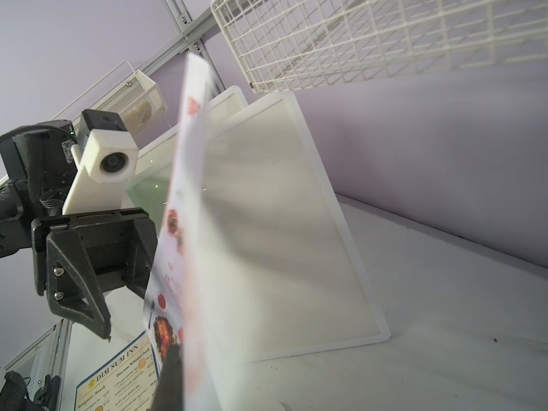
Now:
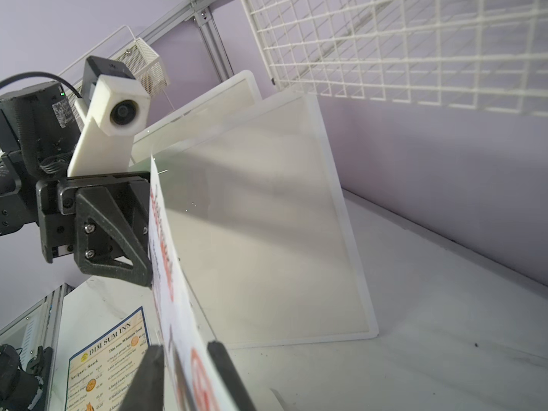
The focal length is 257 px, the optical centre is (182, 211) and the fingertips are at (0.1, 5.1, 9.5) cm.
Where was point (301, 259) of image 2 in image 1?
[304, 270]
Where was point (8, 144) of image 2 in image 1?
[15, 174]
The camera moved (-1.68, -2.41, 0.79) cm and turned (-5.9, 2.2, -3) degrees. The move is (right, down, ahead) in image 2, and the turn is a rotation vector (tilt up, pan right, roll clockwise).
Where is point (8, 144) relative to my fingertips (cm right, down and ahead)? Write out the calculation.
In image 1: (15, 174)
Lens distortion: small
With the camera's turn undone = (15, 174) rotated by (5.9, -2.2, 3) degrees = (0, 136)
Parallax in x = 0 - 8 = -8 px, too small to triangulate
Estimated depth ≈ 24.6 cm
Right of the camera ≈ -16.7 cm
Down from the camera ≈ -6.0 cm
Offset = (right, down, depth) - fingertips = (-16.7, -6.0, 24.6) - (0.1, 5.1, 9.5) = (-16.8, -11.1, 15.1) cm
Between the fingers? no
